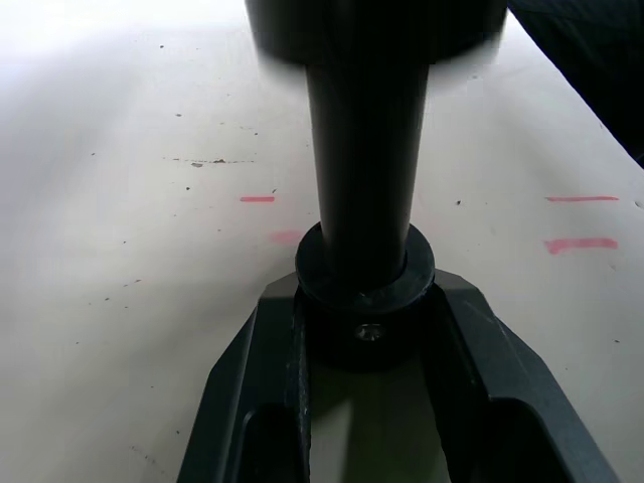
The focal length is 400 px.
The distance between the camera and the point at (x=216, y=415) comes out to 6 cm.
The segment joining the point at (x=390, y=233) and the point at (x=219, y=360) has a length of 4 cm.
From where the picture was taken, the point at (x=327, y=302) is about 7 cm away.
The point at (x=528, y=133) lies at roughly 16 cm from the camera.
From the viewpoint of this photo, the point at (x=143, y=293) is 11 cm away.
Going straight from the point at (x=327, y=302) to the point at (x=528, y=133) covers 13 cm.
